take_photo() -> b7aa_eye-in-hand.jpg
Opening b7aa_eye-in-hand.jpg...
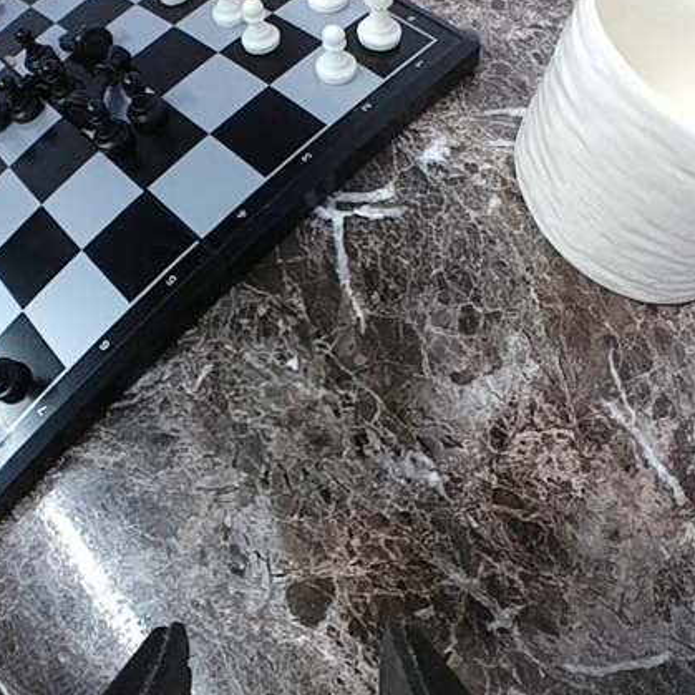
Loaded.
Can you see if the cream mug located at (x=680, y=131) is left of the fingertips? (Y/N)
N

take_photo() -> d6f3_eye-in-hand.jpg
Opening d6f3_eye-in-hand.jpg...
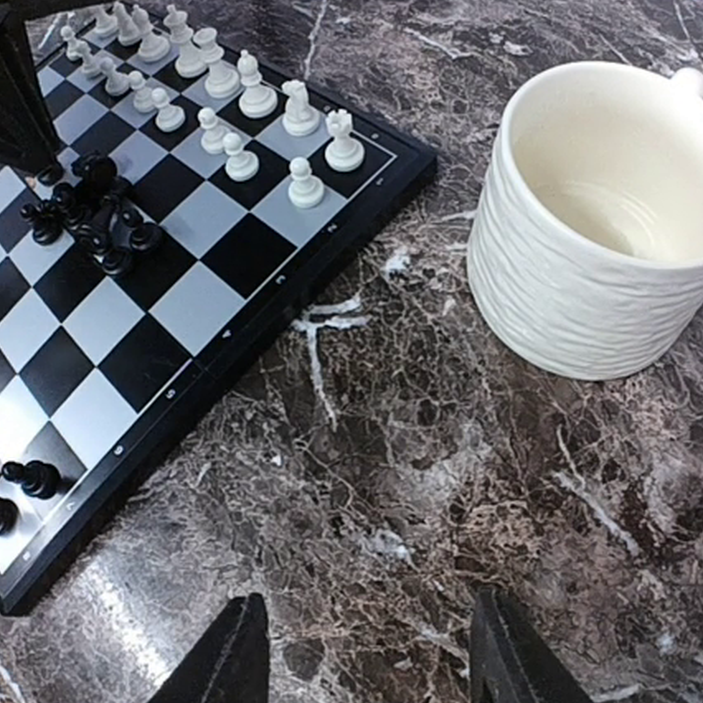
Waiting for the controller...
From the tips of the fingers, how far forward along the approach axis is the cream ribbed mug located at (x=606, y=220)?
approximately 15.7 cm

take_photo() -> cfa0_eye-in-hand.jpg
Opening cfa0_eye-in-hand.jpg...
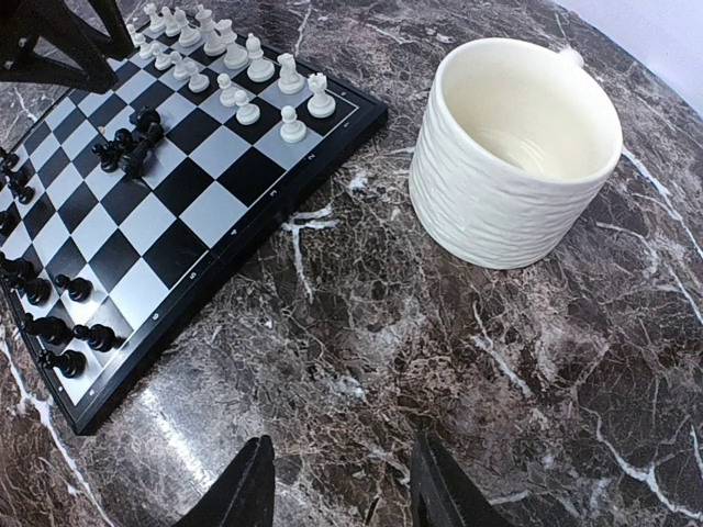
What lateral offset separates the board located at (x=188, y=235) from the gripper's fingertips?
left by 9.0 cm

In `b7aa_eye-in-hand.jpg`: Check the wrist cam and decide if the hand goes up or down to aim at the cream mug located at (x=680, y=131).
up

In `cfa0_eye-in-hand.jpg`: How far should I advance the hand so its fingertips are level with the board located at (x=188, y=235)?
approximately 13.1 cm

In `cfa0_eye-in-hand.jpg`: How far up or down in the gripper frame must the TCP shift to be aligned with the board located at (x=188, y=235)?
up by 1.4 cm

